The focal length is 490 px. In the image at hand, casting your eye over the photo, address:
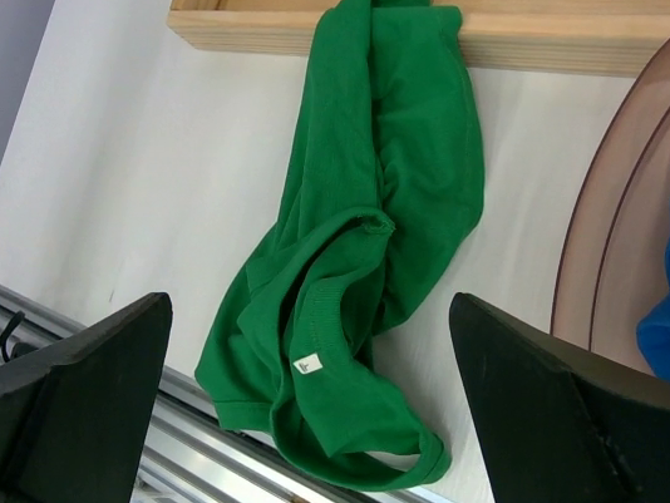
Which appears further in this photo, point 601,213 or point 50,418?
point 601,213

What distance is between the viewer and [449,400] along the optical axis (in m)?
0.365

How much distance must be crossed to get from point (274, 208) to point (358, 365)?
190 millimetres

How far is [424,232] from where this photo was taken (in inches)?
14.38

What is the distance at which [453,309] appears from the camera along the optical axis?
15.5cm

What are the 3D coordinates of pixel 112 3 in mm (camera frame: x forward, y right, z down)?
(605, -285, -317)

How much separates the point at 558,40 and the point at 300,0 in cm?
25.7

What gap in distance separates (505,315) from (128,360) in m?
0.093

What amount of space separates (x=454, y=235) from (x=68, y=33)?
59.2cm

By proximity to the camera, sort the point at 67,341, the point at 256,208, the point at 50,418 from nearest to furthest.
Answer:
the point at 50,418 < the point at 67,341 < the point at 256,208

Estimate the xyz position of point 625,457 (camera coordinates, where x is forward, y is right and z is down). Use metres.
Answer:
(0.069, 0.040, 0.028)

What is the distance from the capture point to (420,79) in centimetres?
36.7

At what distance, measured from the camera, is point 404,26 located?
1.194 ft

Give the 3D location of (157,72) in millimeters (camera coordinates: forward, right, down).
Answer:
(549, -204, -206)

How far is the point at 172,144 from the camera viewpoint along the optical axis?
0.521 m

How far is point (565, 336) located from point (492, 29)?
22.2cm

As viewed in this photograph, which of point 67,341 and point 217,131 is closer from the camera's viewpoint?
point 67,341

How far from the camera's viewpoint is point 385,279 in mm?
368

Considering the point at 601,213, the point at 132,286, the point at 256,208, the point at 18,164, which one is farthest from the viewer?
the point at 18,164

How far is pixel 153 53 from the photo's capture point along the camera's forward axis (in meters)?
0.557

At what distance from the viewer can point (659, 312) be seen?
0.879 feet

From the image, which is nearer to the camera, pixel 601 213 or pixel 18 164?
pixel 601 213

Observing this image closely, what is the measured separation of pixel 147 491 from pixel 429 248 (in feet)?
1.152
